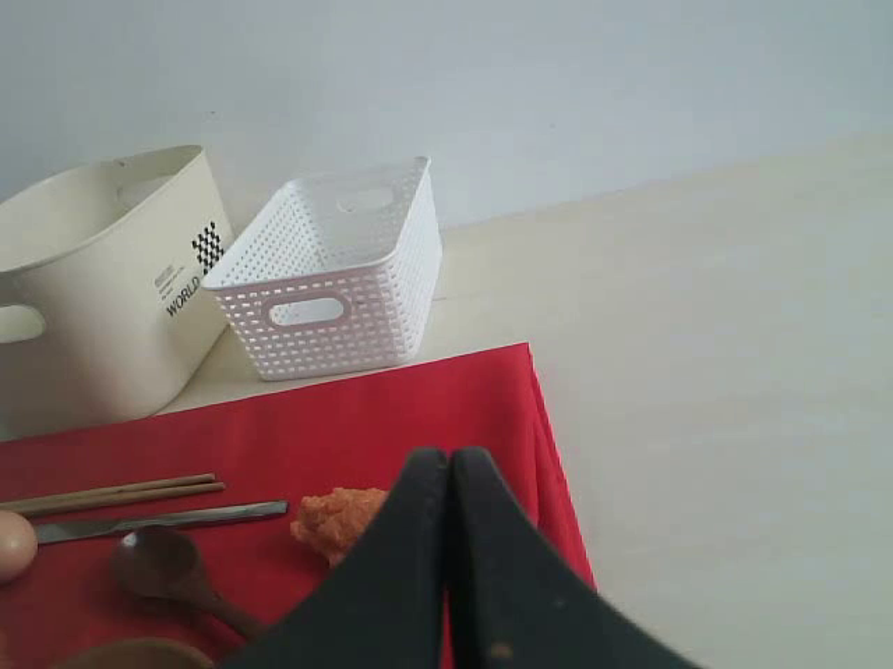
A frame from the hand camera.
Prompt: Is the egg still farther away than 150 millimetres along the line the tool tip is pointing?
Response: yep

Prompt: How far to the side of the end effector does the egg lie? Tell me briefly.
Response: It comes to 239 millimetres to the left.

